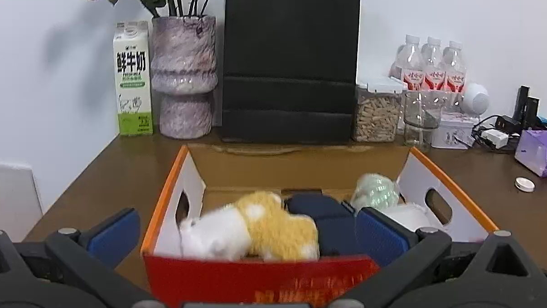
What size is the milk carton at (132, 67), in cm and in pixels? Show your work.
Actual size ≈ 23.4 cm
Edge pixels: (130, 21), (135, 135)
Size in the image = √((135 − 130)² + (135 − 21)²) = 114 px
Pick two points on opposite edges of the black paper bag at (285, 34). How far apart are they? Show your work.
Actual size ≈ 24.6 cm
Edge pixels: (224, 32), (357, 38)
Size in the image = √((357 − 224)² + (38 − 32)²) = 133 px
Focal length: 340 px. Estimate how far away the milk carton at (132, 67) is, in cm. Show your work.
Distance from the camera = focal length × actual size / size in the image = 340 × 23.4 / 114 = 69.8 cm
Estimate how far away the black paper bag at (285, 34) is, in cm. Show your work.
Distance from the camera = focal length × actual size / size in the image = 340 × 24.6 / 133 = 62.9 cm
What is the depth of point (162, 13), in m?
0.628
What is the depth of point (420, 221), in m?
0.331
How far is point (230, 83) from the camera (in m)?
0.632
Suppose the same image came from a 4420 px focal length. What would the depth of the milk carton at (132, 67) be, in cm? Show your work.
Distance from the camera = focal length × actual size / size in the image = 4420 × 23.4 / 114 = 907.3 cm
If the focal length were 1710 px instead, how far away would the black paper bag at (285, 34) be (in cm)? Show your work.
Distance from the camera = focal length × actual size / size in the image = 1710 × 24.6 / 133 = 316.3 cm
